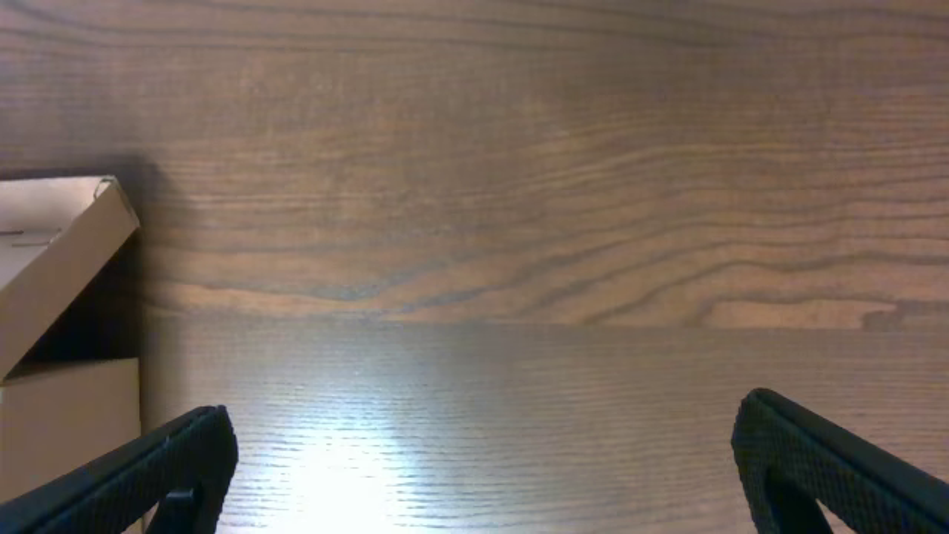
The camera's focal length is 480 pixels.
[request] To center the gripper on the container at (x=61, y=254), go left or right?
[reply] Left
[request] How far ahead along the tool axis is the container at (x=61, y=254) from the TCP? Give it in cm. No need to be exact. Write numbers in words.
[reply] Nineteen centimetres
